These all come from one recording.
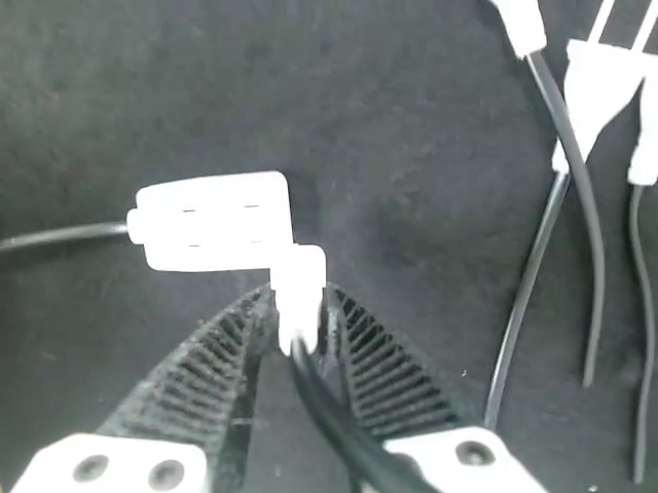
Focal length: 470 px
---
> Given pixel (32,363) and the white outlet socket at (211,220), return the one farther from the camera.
Pixel (32,363)
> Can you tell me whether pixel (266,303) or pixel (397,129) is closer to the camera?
Pixel (266,303)
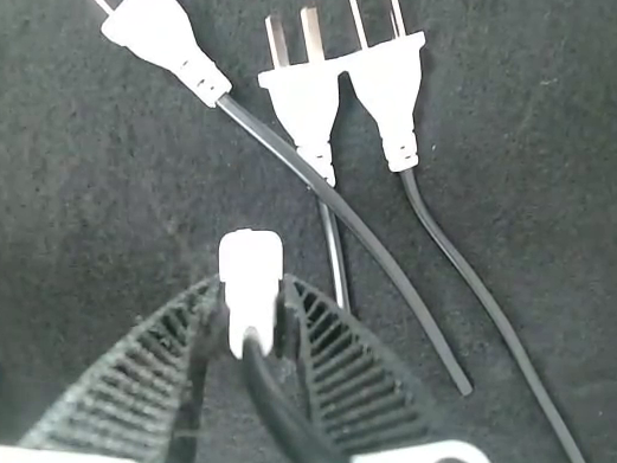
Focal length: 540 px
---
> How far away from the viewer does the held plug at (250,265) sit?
0.124 meters
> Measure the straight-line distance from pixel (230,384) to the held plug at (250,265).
0.080 meters
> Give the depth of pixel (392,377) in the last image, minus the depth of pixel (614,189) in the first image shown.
-0.066 meters
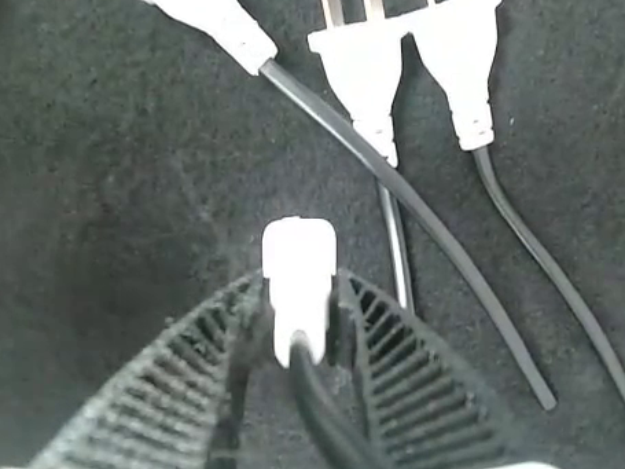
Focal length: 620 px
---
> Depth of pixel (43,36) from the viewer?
0.174 meters
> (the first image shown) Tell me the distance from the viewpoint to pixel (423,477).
0.072 meters
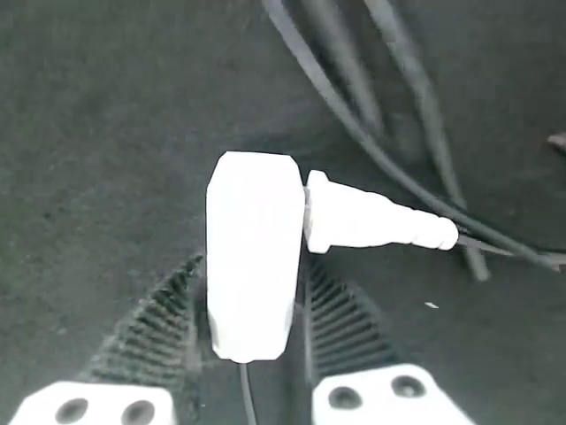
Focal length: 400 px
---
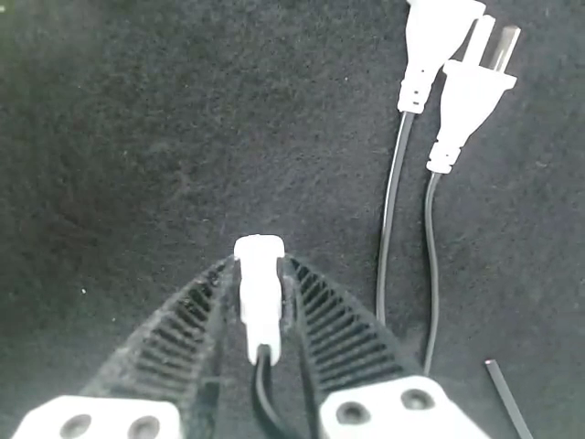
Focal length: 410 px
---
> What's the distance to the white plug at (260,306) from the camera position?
0.122 meters
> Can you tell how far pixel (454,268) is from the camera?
0.172 meters
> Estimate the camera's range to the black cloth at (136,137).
0.149 meters
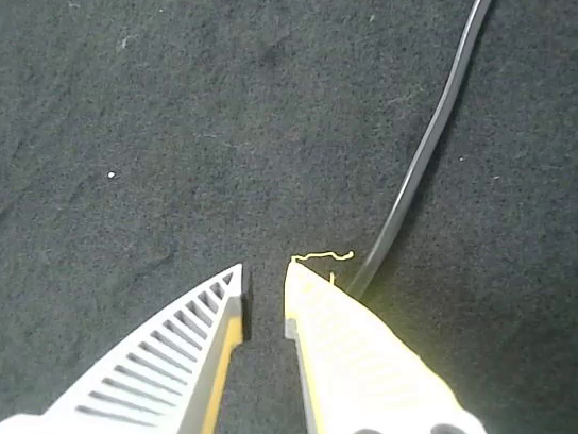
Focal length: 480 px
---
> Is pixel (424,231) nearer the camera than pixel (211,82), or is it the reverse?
Pixel (424,231)
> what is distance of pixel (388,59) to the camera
0.154 meters
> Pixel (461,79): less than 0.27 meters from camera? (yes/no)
Yes
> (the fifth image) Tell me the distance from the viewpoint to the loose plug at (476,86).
0.146 meters
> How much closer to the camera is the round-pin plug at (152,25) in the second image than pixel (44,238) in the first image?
0.023 meters
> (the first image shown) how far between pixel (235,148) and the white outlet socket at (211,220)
0.029 meters
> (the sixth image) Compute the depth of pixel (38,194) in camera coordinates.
0.173 meters
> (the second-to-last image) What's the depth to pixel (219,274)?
0.118 meters
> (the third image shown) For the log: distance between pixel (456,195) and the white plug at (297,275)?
0.067 meters
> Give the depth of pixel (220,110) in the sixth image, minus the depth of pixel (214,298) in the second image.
0.042 meters
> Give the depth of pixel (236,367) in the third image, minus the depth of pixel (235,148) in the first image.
-0.061 meters
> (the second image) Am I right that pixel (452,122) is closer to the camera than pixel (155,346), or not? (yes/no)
No
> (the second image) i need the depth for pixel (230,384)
0.188 meters
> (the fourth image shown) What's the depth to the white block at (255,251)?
0.093 meters
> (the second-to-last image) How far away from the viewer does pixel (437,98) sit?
0.152 meters
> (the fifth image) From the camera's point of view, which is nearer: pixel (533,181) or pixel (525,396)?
Pixel (533,181)
